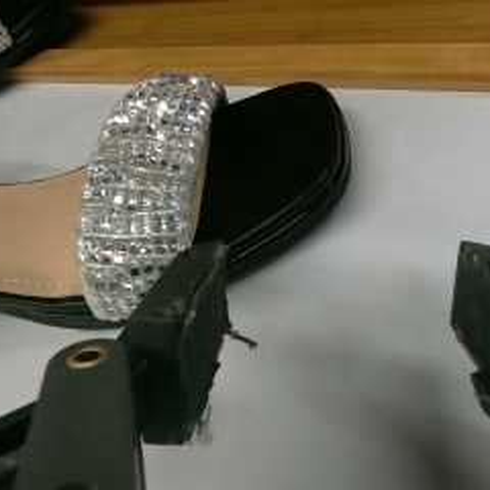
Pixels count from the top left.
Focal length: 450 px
the rhinestone toe strap at pixel (x=148, y=160) measured width (inches):
1.2
the rhinestone toe strap at pixel (x=148, y=160) camera range (inches):
5.0
real length of the rhinestone toe strap at pixel (x=148, y=160) (inches):
3.3
